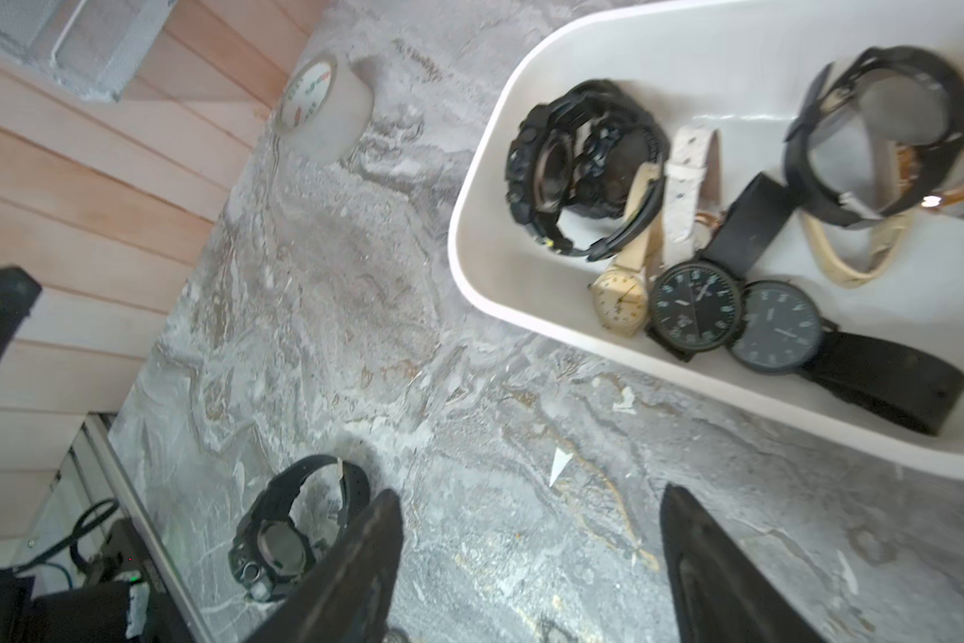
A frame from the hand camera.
Identify whether the end effector should move up or down in the wrist image to point at the storage box @ <727, 21>.
(A) down
(B) up
Answer:
(B) up
From this vantage point, how far off is the storage box @ <727, 21>?
(A) 39 millimetres
(B) 187 millimetres
(C) 110 millimetres
(D) 65 millimetres
Answer:
(B) 187 millimetres
What's the lateral misalignment of the storage box @ <727, 21> relative to the jaws?
(A) right: 90 millimetres
(B) left: 90 millimetres
Answer:
(A) right: 90 millimetres
